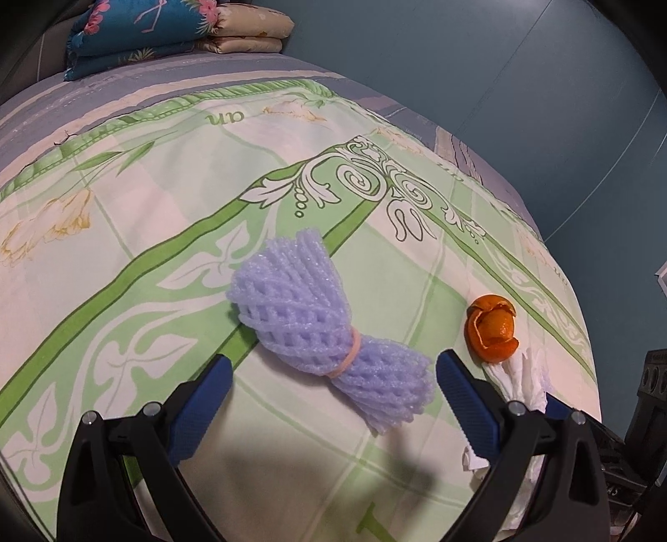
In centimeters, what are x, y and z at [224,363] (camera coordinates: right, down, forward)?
(-5.0, 3.7, 10.7)

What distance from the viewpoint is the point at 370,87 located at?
3.767 feet

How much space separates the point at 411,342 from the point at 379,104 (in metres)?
1.051

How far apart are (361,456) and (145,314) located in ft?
0.471

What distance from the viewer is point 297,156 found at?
0.847 feet

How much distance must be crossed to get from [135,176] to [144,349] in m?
0.160

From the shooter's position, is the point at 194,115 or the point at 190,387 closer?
the point at 190,387

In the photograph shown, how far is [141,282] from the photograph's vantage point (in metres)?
0.123

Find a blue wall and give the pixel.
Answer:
[541, 83]

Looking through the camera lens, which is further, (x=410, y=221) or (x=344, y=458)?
(x=410, y=221)

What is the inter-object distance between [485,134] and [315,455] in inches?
60.95

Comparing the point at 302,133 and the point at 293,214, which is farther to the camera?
the point at 302,133

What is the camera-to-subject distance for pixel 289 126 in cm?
29.7

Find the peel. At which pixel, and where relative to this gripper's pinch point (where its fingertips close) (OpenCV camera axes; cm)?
[491,329], offset (13.8, 0.6, 5.9)

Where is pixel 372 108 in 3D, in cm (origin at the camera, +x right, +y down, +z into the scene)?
(13.6, -61.3, 73.9)

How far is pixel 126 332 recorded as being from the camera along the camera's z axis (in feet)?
0.339

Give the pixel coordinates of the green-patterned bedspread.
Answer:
(166, 233)

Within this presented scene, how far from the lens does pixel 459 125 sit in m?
1.087

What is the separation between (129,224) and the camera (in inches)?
5.41

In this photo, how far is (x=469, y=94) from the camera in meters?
0.943
